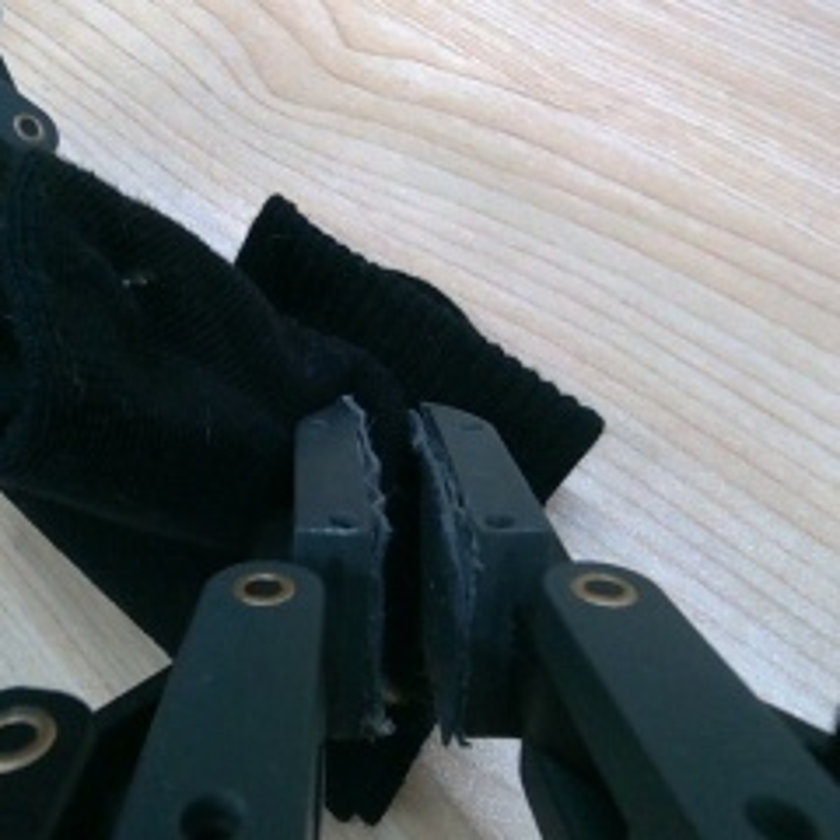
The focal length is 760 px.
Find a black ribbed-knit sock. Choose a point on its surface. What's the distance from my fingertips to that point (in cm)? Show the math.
Where the fingertips would meet: at (380, 477), depth ≈ 11.2 cm
Black ribbed-knit sock: at (362, 302), depth ≈ 12.6 cm
Ahead = object depth - fingertip depth = 12.6 - 11.2 = 1.4 cm
Right of the fingertips ≈ -0.2 cm
Down from the fingertips ≈ -2.8 cm
Total distance = sqrt(ahead^2 + right^2 + down^2) = sqrt(1.4^2 + (-0.2)^2 + (-2.8)^2) = 3.1 cm
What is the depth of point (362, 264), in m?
0.13
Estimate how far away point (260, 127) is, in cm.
18.9
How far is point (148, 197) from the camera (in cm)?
18.1
